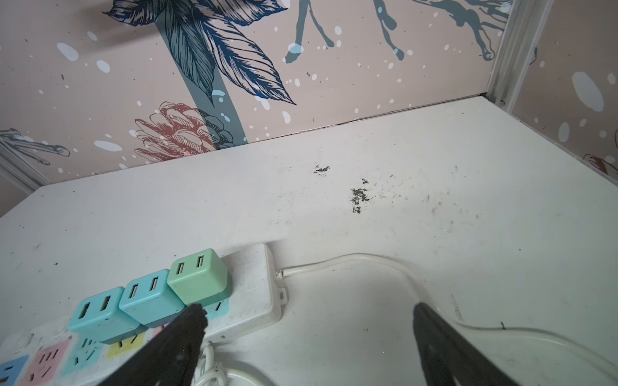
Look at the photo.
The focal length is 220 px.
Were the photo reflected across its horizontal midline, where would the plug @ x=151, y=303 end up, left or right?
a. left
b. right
a

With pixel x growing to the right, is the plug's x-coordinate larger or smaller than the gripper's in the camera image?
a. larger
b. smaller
b

